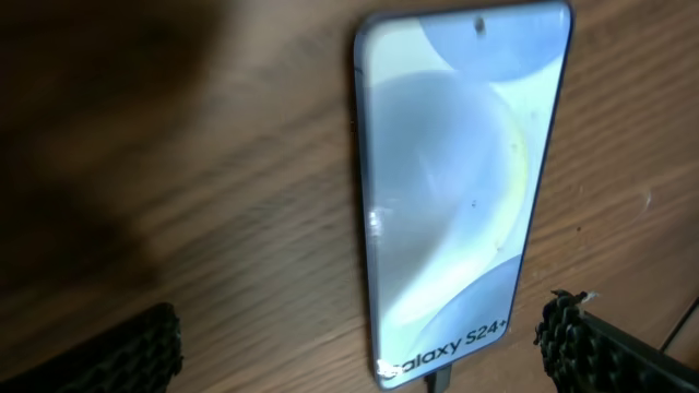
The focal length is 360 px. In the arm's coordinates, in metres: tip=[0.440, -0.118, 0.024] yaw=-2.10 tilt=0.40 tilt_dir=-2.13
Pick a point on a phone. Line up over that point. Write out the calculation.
Phone: pixel (460, 67)
Spot straight below the gripper: (311, 255)
Gap right in the image: about 0.044 m
Gap up in the image: about 0.061 m
Image right, in the arm's axes = (cos(yaw), sin(yaw)) = (cos(-2.10), sin(-2.10)) = (-0.505, -0.863)
Image up, in the arm's axes = (-sin(yaw), cos(yaw)) = (0.863, -0.505)
Move = gap right * image right + gap up * image up = 0.044 * (-0.505, -0.863) + 0.061 * (0.863, -0.505) = (0.030, -0.069) m
Goal = tip + move = (0.440, -0.118) + (0.030, -0.069) = (0.470, -0.187) m
Distance to move = sqrt(0.030^2 + (-0.069)^2) = 0.075 m
Already lined up (within 0.02 m)? 0.075 >= 0.02, so no
